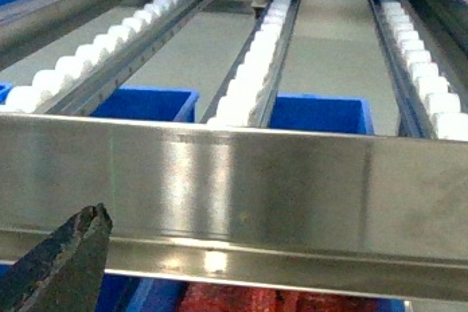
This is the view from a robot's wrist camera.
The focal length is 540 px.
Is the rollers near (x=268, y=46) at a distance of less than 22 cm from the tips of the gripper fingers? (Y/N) N
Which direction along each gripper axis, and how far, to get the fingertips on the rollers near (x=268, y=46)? left 2.2 cm, down 13.8 cm, forward 39.6 cm
